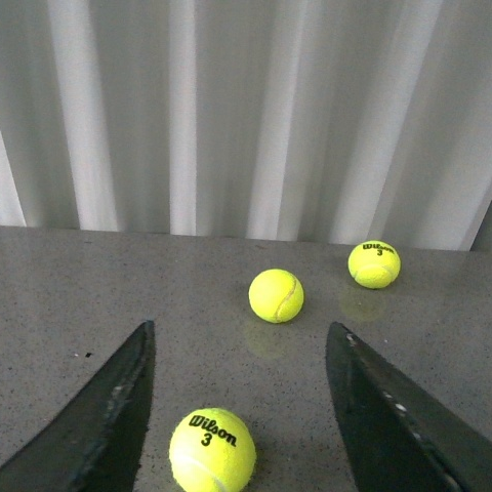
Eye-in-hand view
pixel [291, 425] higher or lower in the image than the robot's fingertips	lower
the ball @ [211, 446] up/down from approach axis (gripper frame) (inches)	down by 8.2
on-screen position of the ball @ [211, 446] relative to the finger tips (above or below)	below
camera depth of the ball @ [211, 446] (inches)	12.0
